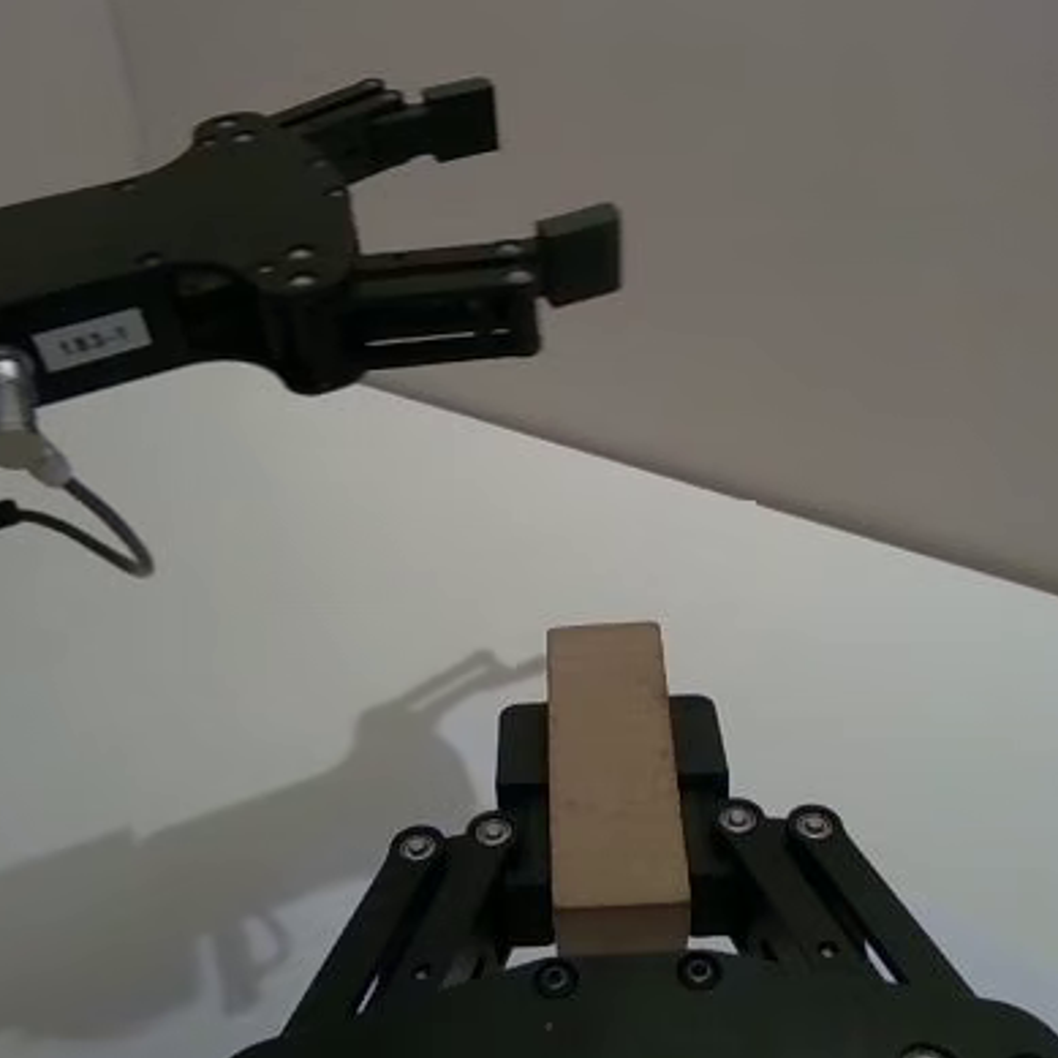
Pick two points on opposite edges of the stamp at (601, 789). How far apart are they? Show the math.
Real size ≈ 1.7 cm
Endpoints: (549, 792), (677, 785)
Apparent size = √((677 − 549)² + (792 − 785)²) = 128 px
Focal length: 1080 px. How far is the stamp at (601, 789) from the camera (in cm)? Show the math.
Depth = focal length × real size ÷ apparent size = 1080 × 1.7 ÷ 128 = 14.3 cm
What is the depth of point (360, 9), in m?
0.55
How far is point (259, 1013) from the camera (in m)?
0.30
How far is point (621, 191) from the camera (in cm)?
50.0
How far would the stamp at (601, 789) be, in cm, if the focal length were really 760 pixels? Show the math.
Depth = focal length × real size ÷ apparent size = 760 × 1.7 ÷ 128 = 10.1 cm
